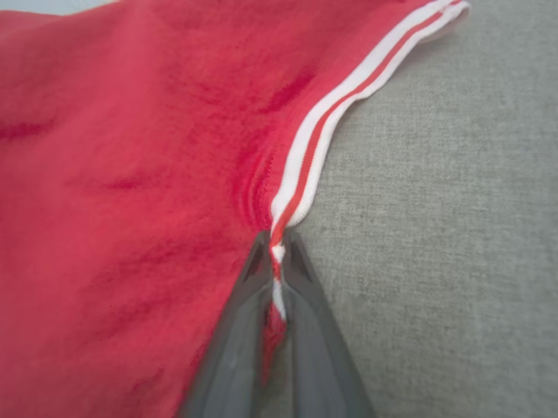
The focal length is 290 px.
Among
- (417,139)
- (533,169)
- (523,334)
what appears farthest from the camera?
(417,139)

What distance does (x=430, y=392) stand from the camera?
0.066 meters

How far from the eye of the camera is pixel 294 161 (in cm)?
11.4

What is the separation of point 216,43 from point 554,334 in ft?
0.526

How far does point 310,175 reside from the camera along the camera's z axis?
0.110 metres

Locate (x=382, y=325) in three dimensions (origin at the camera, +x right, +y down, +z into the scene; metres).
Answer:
(0.030, 0.034, 0.078)

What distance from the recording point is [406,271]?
0.277 ft

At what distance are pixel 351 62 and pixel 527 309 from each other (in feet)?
0.383

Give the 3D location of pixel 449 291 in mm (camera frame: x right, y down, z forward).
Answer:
(49, 24, 77)

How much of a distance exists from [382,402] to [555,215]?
7.5 cm

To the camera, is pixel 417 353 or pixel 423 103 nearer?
pixel 417 353

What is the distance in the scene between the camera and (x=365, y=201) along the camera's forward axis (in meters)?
0.102

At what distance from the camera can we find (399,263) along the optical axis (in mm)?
86

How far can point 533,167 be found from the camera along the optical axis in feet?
0.295

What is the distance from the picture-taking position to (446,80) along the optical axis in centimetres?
12.3

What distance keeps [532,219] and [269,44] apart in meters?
0.124

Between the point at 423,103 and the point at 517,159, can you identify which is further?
the point at 423,103

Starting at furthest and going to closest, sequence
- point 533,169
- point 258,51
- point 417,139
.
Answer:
point 258,51
point 417,139
point 533,169

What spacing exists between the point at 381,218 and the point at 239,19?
115 mm

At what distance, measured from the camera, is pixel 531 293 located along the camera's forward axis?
71 millimetres

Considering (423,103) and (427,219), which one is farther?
(423,103)

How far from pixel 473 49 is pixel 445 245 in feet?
0.339

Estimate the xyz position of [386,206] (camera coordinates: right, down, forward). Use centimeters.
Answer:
(3.7, -0.1, 9.8)
